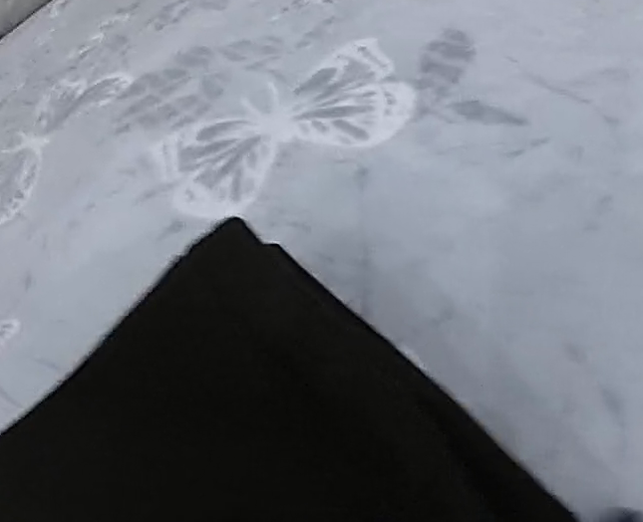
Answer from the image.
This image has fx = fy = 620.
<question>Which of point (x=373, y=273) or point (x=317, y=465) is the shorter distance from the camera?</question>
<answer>Point (x=317, y=465)</answer>
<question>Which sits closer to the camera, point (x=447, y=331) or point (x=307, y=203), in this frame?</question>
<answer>Point (x=447, y=331)</answer>
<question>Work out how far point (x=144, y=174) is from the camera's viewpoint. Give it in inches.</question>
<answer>10.4 inches</answer>
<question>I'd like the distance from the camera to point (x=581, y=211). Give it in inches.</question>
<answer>6.1 inches</answer>
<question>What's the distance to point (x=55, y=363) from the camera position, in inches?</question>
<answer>8.0 inches</answer>
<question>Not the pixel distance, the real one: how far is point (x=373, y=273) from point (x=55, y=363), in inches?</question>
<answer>4.7 inches</answer>
